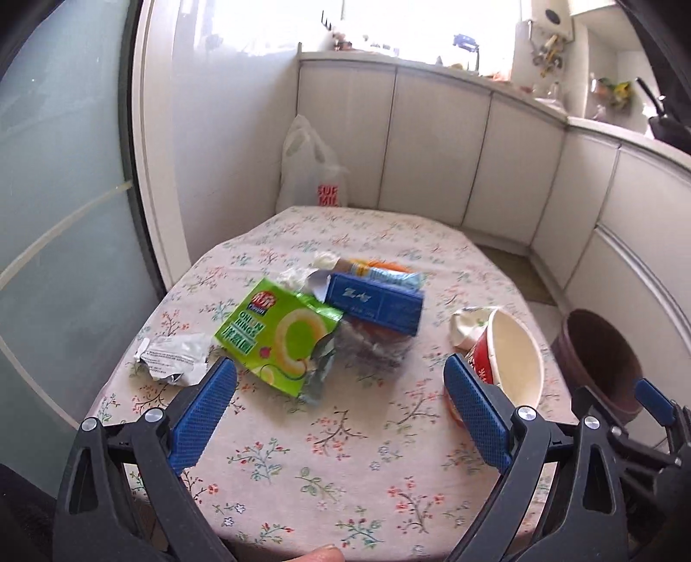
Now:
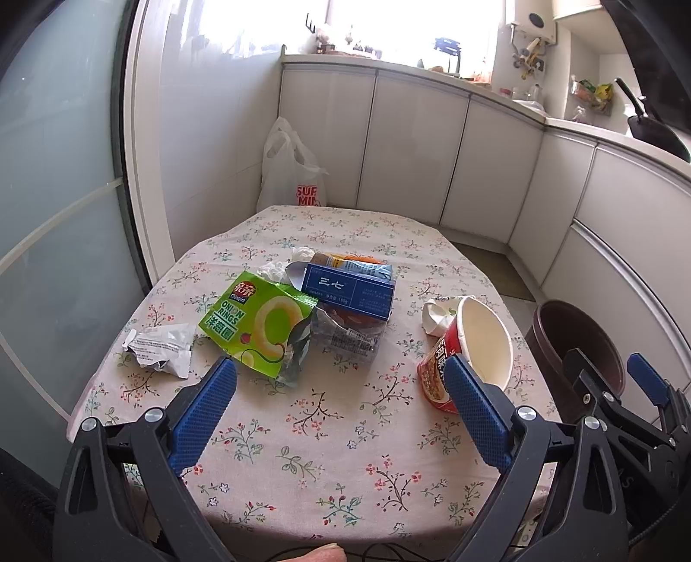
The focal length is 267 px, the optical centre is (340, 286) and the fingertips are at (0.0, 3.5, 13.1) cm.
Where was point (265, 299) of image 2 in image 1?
[286, 311]
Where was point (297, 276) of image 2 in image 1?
[320, 285]
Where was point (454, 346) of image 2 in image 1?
[482, 361]
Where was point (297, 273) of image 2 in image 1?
[320, 283]
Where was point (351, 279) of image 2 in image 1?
[377, 291]
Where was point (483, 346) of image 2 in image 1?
[512, 361]
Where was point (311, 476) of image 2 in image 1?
[331, 498]
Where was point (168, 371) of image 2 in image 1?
[182, 385]
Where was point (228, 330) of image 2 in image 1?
[246, 342]
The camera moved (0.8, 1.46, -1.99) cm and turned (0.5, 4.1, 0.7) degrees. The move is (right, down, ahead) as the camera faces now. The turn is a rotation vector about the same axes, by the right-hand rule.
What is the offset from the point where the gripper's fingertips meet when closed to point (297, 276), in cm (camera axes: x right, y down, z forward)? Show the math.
In image 1: (320, 285)
Lens distortion: small
Without the rotation = (320, 285) rotated by (-0.5, -4.1, -0.7) degrees = (301, 288)
Shift in y = 288 - 276 = 12 px
Pixels from centre = 288 - 286 = 2 px
Depth = (focal length * move down - pixels from centre * move ahead) / shift = (267 * 1.46 - 2 * (-1.99)) / 12 = (389.82 - (-3.98)) / 12 = 393.8 / 12 = 32.8 cm
Right of the camera = (x - centre x) * depth / focal length = (297 - 340) * 32.8 / 267 = -5.3 cm
Down from the camera = (y - centre y) * depth / focal length = (276 - 286) * 32.8 / 267 = -1.2 cm
Offset = (right, down, depth) - fingertips = (-5.3, -1.2, 32.8) - (0.0, 3.5, 13.1) = (-5.3, -4.7, 19.7) cm
If I closed now, would that point be between the fingertips? no
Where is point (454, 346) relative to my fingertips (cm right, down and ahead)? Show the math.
In image 1: (482, 361)
Lens distortion: too large to triangulate
Depth ~ 23.8 cm
Right of the camera ~ 11.1 cm
Down from the camera ~ 5.9 cm
Offset = (right, down, depth) - fingertips = (11.1, 5.9, 23.8) - (0.0, 3.5, 13.1) = (11.1, 2.4, 10.7) cm
If I closed now, would that point be between the fingertips? no
